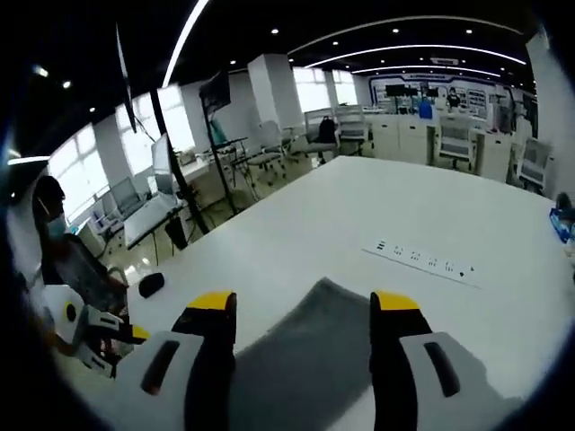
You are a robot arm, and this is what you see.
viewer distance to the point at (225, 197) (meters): 2.91
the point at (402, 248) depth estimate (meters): 0.37
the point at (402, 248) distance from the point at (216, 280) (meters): 0.44
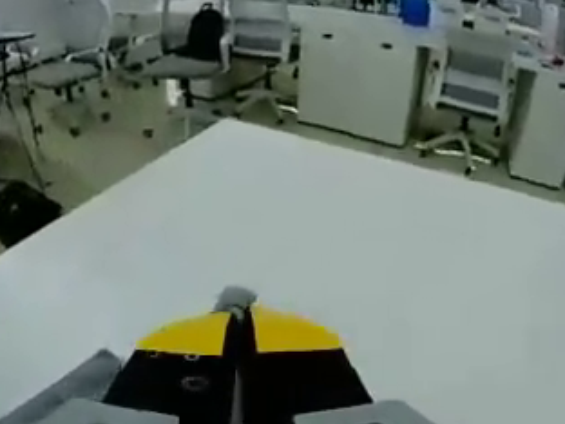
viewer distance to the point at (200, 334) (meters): 0.10
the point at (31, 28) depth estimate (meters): 3.36
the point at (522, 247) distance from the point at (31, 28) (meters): 4.81
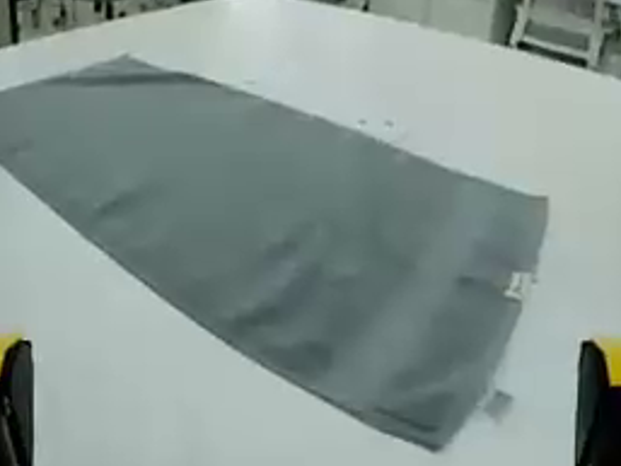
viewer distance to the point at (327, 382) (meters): 0.34
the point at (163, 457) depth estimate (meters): 0.28
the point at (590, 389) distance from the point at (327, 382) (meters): 0.25
